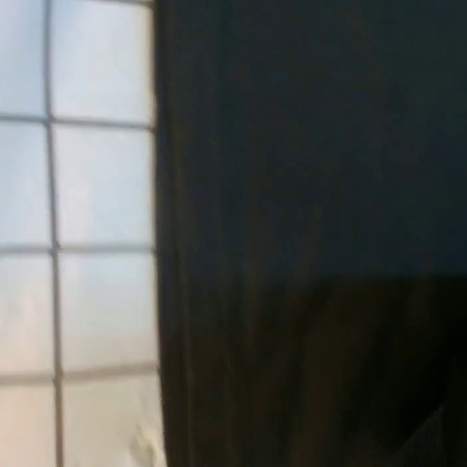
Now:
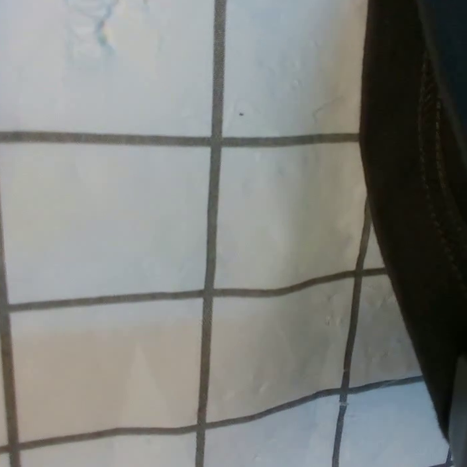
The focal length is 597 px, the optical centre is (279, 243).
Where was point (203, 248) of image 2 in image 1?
out of view
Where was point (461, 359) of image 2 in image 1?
on the gripper
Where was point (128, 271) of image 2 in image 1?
out of view
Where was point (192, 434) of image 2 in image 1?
out of view
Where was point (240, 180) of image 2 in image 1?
out of view
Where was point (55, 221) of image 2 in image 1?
out of view
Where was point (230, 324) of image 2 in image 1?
out of view
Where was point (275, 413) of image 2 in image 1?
out of view
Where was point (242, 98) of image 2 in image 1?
out of view
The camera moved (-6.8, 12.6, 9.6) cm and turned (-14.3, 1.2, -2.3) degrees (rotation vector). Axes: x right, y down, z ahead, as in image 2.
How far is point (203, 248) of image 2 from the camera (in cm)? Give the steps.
Match in image 1: out of view, so can't triangulate
Depth by eye ~ 15.0 cm
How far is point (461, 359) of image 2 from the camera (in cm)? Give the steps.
Match in image 1: it moves with the camera, so can't triangulate
Depth by eye ~ 11.4 cm
